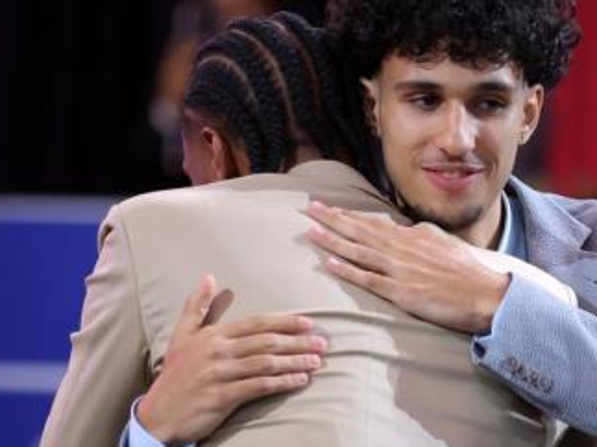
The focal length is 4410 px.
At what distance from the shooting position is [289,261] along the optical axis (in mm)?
4599

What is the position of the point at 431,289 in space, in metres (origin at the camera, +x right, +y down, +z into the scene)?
(0.14, 0.07, 4.58)

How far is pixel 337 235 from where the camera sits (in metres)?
4.65

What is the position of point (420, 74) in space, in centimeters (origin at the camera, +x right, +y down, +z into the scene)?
(13, -16, 485)

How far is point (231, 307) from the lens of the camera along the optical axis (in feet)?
15.1

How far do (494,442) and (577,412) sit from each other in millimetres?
99

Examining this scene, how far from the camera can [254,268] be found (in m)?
4.60

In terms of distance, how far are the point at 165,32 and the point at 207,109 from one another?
9280 millimetres

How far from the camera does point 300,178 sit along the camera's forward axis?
4.80 meters

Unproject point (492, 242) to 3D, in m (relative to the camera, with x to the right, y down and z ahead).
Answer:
(0.23, 0.02, 5.19)

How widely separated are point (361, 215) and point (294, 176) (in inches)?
4.6

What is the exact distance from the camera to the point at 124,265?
465 centimetres

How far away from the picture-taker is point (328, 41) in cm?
505

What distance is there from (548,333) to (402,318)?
6.3 inches

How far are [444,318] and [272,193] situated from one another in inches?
10.4

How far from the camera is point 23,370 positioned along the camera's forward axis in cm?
1014

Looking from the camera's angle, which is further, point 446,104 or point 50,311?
point 50,311

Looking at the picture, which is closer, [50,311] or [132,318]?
[132,318]

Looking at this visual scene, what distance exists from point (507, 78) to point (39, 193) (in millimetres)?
9873

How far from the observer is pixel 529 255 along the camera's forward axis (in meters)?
5.08

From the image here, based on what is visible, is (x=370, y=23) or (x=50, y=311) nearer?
(x=370, y=23)
